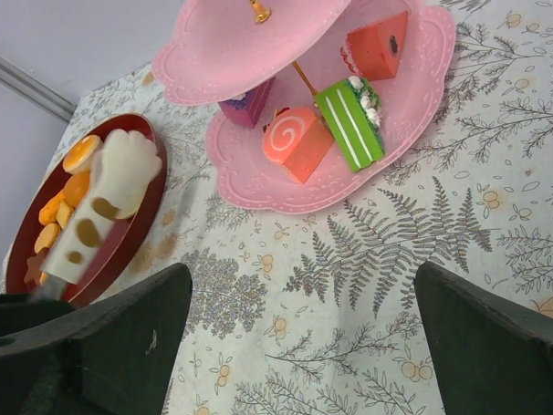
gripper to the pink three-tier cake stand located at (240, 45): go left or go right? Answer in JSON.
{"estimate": "left"}

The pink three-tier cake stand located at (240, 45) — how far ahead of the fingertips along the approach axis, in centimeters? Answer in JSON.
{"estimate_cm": 22.5}

